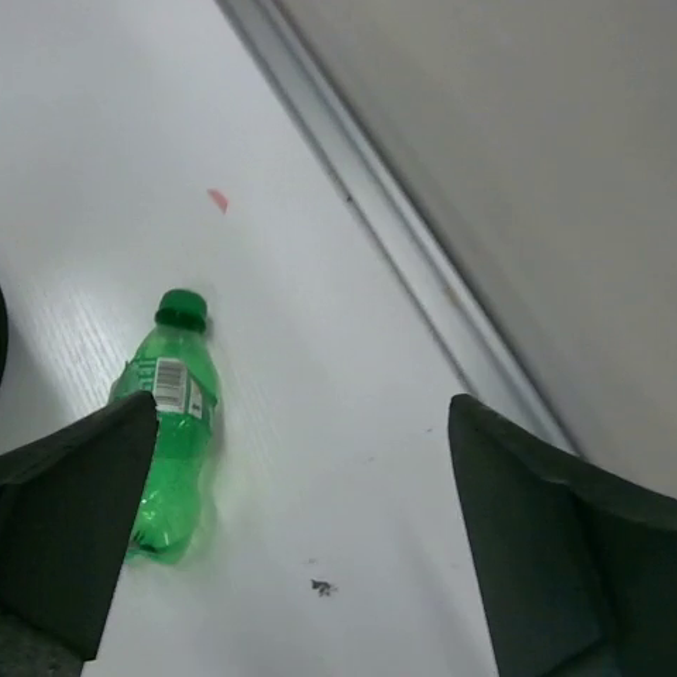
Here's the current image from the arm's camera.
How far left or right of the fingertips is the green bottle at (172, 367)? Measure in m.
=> 0.076 m left.
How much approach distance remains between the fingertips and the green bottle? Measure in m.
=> About 0.100 m.
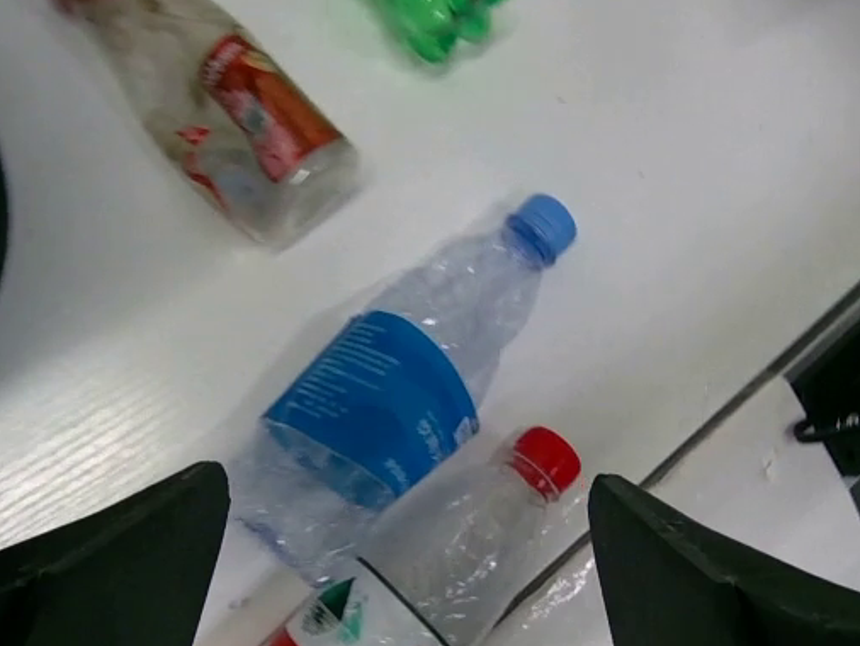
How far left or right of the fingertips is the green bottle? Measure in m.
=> 0.003 m right.
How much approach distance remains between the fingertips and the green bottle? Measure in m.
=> About 0.252 m.
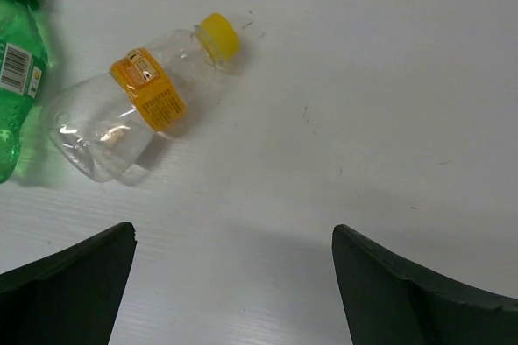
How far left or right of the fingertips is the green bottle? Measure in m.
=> 0.158 m left.
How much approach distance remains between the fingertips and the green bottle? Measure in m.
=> About 0.130 m.
